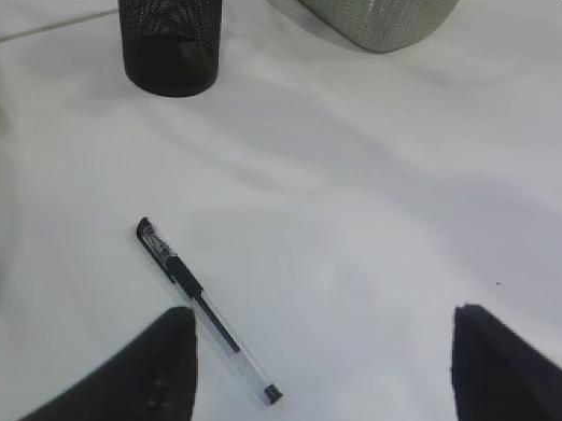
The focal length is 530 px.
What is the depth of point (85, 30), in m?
0.481
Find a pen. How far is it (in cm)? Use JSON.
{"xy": [158, 248], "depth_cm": 35.1}
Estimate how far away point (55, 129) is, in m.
0.403
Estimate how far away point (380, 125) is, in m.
0.488
